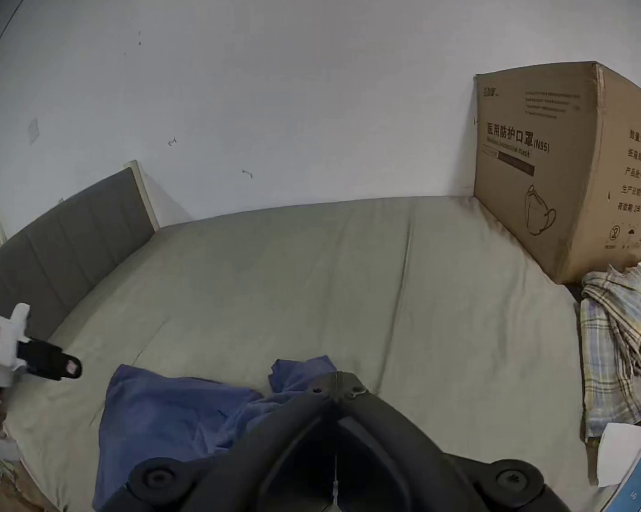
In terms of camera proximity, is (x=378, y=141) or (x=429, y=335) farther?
(x=378, y=141)

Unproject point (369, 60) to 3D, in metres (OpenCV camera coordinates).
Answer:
(0.160, -0.692, 0.728)

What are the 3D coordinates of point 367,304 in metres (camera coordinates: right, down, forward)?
(0.089, 0.093, 0.480)

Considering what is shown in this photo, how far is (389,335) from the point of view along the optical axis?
40.6 cm

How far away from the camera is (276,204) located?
3.516ft

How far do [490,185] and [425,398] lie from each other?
794 millimetres

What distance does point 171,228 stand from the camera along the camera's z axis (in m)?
1.13

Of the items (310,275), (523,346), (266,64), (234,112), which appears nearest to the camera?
(523,346)

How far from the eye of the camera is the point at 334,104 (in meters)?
0.83

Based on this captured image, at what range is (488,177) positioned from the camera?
77.1 cm

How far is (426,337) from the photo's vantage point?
0.39m

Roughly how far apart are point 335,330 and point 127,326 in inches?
20.82

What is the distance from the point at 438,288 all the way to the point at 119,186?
129.6cm

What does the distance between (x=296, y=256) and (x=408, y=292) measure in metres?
0.31

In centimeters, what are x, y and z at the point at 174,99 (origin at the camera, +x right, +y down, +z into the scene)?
(-63.3, -67.4, 86.1)

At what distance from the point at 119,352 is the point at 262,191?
804 mm

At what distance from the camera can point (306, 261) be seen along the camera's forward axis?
64.9 centimetres

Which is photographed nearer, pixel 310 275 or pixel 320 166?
pixel 310 275

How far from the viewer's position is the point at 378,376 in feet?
1.13

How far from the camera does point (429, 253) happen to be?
23.52 inches

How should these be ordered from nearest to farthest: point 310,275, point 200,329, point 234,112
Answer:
1. point 200,329
2. point 310,275
3. point 234,112

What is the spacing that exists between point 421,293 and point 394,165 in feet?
2.03

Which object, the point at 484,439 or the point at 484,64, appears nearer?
the point at 484,439
